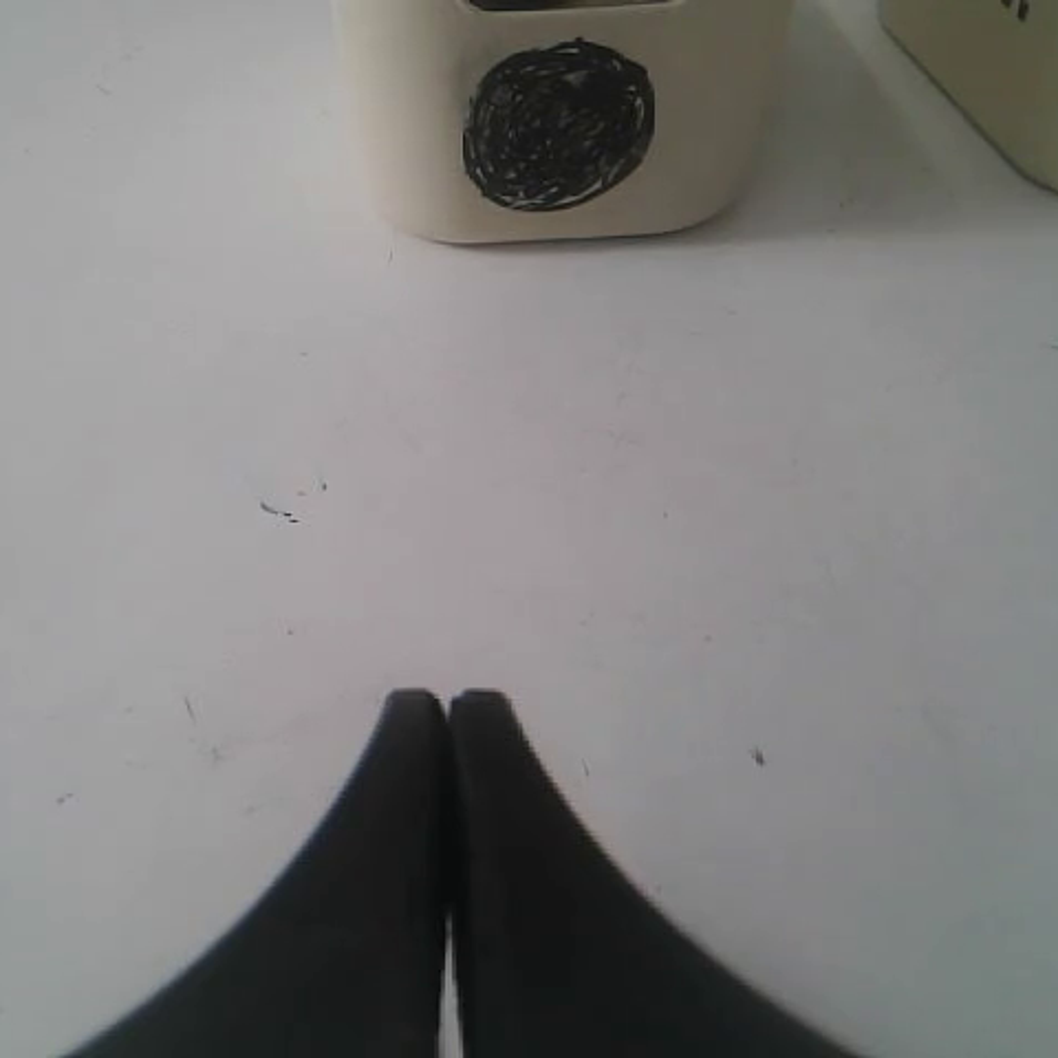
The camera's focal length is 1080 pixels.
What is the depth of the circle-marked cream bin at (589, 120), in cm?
39.9
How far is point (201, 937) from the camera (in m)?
0.230
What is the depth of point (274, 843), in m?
0.245
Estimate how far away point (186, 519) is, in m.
0.323
